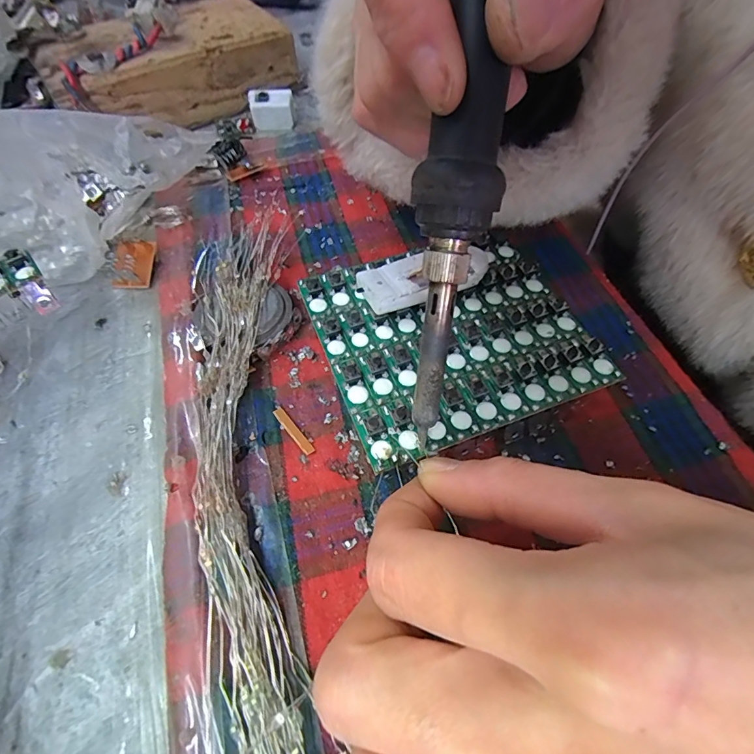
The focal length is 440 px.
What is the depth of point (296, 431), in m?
0.157
